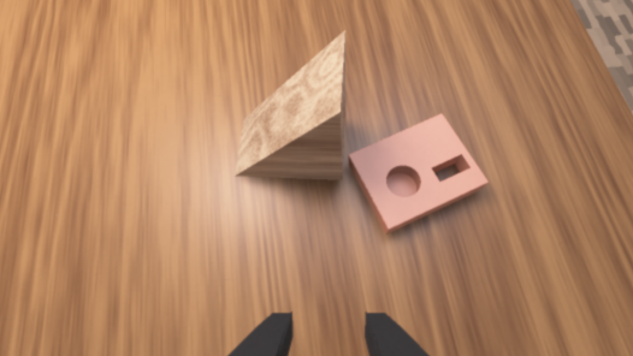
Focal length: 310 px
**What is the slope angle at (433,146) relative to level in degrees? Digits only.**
0

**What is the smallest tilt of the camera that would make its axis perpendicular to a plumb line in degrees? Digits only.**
66

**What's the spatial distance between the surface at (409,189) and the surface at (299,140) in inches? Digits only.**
4.2

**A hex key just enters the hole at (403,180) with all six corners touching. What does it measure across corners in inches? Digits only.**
1.1

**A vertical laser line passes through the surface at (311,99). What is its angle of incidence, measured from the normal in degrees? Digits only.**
46

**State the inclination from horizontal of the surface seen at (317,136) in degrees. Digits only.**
90

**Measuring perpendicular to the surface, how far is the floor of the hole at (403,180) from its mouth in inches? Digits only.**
0.6

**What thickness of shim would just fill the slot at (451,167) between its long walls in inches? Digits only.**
0.5

